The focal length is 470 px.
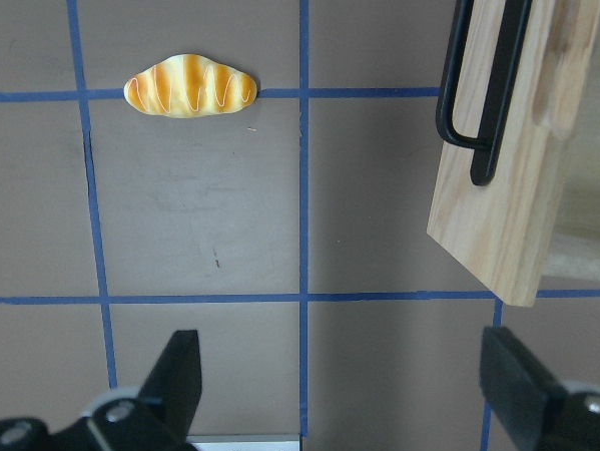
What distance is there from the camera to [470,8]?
0.794 feet

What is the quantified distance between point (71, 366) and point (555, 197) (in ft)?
1.805

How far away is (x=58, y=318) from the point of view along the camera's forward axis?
54.5cm

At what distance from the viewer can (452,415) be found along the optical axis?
581mm

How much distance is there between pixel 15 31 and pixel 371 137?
0.373 m

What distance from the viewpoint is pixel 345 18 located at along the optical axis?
0.466 metres

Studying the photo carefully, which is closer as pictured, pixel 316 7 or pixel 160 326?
pixel 316 7

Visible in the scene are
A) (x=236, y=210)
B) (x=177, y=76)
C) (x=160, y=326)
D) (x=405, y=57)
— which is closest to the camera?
(x=177, y=76)

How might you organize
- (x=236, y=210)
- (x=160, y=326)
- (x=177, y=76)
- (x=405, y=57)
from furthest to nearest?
(x=160, y=326) > (x=236, y=210) > (x=405, y=57) > (x=177, y=76)

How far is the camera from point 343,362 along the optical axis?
562 millimetres

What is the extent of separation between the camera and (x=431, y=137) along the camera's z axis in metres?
0.496

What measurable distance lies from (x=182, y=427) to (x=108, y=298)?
0.460 meters

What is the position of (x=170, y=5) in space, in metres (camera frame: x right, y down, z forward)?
(-0.127, -0.217, 0.462)

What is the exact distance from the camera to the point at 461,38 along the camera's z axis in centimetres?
24.6

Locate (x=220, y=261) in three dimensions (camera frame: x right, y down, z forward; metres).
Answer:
(-0.089, 0.040, 0.529)

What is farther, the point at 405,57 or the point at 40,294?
the point at 40,294

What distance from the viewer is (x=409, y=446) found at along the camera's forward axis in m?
0.592

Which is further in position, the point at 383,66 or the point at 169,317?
the point at 169,317

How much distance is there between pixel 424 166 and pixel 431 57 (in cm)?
11.2

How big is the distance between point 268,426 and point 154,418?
52.9 cm

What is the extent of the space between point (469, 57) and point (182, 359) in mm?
275

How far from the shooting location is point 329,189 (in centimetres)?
50.9

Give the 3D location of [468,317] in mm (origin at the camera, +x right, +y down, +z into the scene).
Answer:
(198, 108, 548)
